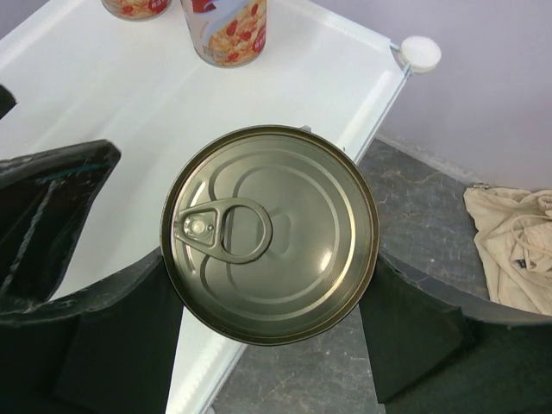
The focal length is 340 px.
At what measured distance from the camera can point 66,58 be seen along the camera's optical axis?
280 millimetres

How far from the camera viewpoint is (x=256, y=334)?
0.112 metres

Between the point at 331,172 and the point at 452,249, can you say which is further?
the point at 452,249

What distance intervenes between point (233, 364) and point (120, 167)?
161 millimetres

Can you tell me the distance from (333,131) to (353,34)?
0.338ft

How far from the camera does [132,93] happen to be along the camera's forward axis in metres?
0.273

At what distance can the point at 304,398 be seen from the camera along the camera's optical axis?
47.2cm

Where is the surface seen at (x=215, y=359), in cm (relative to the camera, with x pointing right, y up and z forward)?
(-3.7, -9.2, 20.4)

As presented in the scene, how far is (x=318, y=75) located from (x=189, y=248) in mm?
219

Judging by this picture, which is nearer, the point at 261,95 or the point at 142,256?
the point at 142,256

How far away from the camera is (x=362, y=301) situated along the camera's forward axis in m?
0.132

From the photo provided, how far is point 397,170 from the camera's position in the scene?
602 millimetres

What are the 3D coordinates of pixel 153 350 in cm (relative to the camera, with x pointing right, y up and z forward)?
(-3.7, -4.3, 10.1)

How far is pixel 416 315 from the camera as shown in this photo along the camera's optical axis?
0.083 meters

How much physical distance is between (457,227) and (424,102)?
8.66 inches

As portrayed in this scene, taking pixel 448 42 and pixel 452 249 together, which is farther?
pixel 452 249

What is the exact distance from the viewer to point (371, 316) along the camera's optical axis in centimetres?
12.1

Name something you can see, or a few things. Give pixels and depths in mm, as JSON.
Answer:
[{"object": "dark can", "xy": [270, 235], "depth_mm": 117}]
